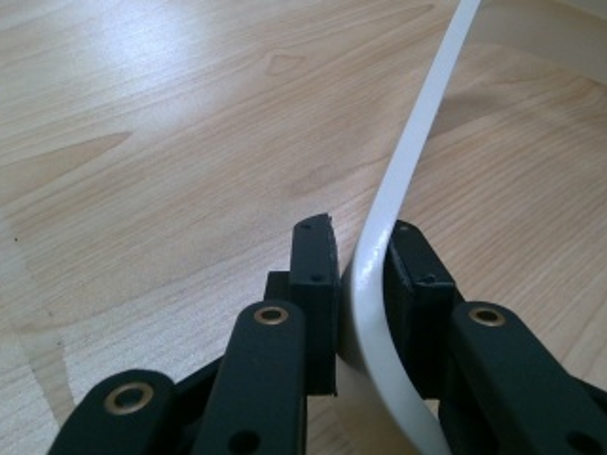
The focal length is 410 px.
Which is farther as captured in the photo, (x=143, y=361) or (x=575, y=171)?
(x=575, y=171)

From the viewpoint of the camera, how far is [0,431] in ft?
0.347

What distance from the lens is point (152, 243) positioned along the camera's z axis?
135 mm

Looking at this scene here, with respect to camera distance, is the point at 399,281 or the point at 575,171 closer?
the point at 399,281

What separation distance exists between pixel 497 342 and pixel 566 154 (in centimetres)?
15.6

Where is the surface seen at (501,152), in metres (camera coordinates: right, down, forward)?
(0.086, -0.033, 0.176)

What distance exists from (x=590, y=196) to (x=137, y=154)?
0.184m

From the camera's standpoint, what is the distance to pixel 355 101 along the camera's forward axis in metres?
0.179

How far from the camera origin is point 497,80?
199 mm

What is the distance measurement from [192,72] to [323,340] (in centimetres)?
13.9

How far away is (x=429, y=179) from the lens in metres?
0.163

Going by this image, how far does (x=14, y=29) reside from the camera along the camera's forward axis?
0.173 meters

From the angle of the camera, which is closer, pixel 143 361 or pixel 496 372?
pixel 496 372

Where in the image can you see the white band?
[395,200]

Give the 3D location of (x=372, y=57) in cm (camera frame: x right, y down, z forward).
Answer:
(3.3, -8.1, 19.5)

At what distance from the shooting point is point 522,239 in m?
0.155

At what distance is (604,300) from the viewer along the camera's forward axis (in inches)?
5.77

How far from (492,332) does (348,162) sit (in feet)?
0.350
